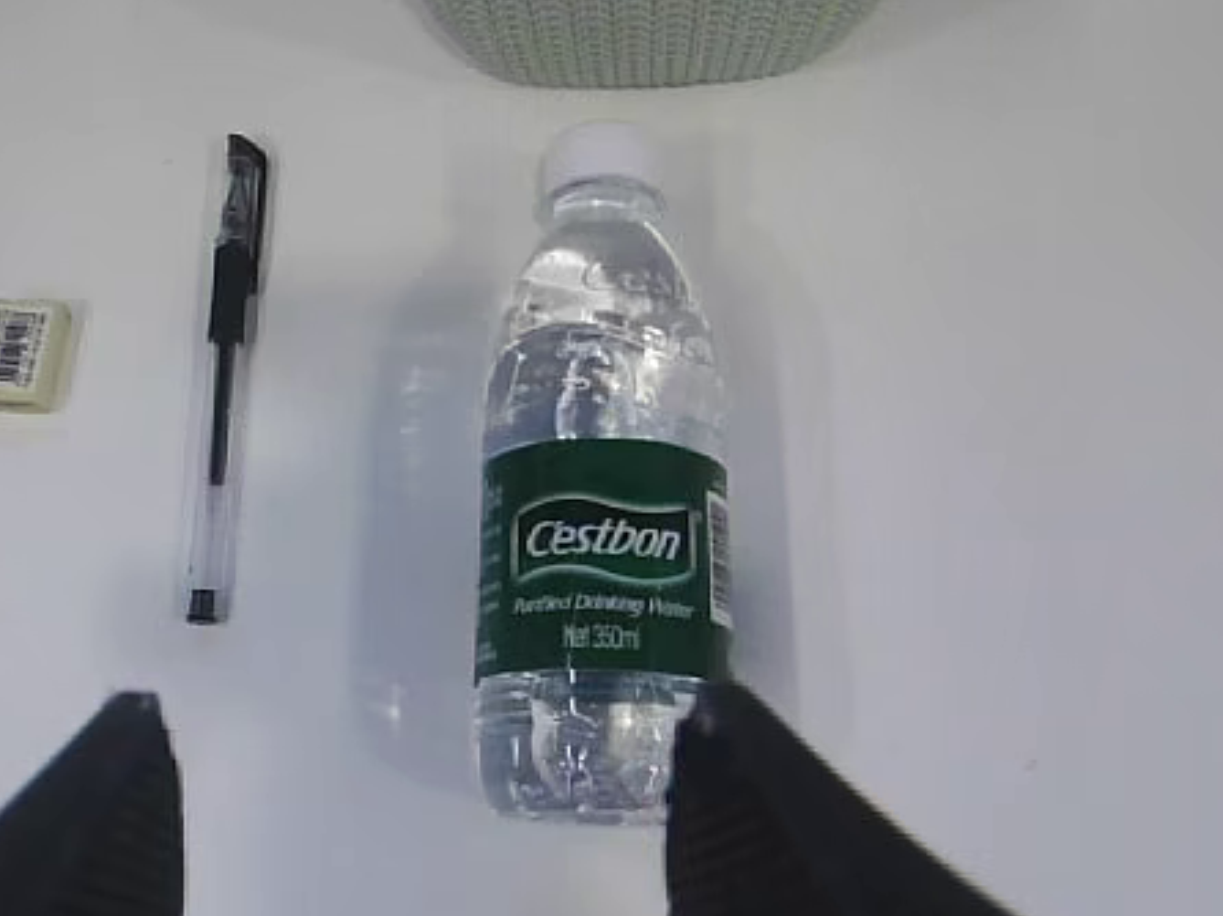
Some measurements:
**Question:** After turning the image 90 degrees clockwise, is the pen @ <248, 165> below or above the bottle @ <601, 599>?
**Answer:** above

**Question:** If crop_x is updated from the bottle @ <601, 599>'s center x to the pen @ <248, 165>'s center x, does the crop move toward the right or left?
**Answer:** left

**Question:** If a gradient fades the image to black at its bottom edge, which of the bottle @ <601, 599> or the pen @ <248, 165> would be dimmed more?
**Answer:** the bottle

